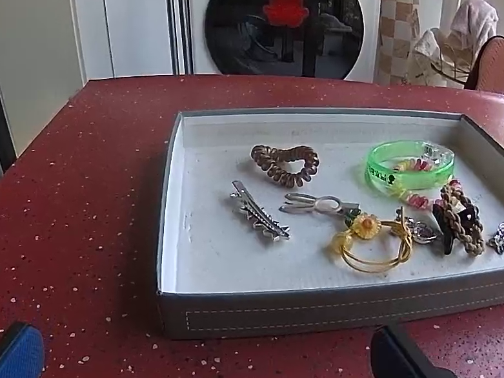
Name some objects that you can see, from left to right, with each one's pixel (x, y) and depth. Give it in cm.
silver hair clip: [259, 220], 26.2 cm
brown beaded hair tie: [271, 160], 30.5 cm
silver hair clip: [295, 202], 28.3 cm
gold bracelet: [362, 225], 24.7 cm
green plastic bracelet: [381, 159], 30.9 cm
silver hair clip: [422, 232], 24.3 cm
brown coil hair tie: [473, 243], 22.4 cm

